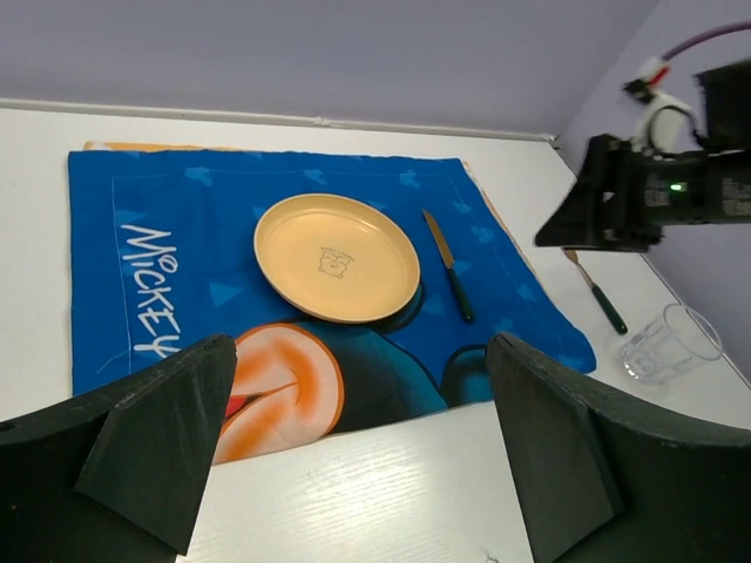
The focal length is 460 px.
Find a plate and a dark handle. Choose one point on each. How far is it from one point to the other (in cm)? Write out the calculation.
Plate: at (335, 257), depth ≈ 56.0 cm
Dark handle: at (611, 313), depth ≈ 66.5 cm
Gap across the image ≈ 40.0 cm
Depth gap = 66.5 - 56.0 = 10.5 cm
Total distance = √(gap across the image² + depth gap²) = √(40.0² + 10.5²) = 41.4 cm
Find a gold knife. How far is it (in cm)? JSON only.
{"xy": [447, 257], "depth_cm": 62.3}
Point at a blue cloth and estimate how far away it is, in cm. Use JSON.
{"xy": [168, 276], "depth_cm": 47.2}
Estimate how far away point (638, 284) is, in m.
0.74
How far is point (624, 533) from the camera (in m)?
0.07
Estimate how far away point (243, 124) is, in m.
0.67
